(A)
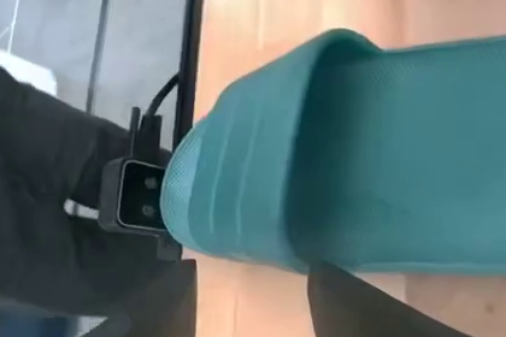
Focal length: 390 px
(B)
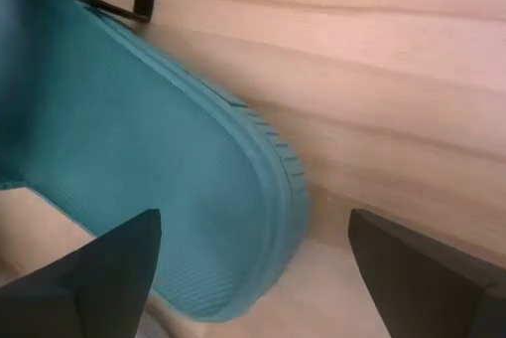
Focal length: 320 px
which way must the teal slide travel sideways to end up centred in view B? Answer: right
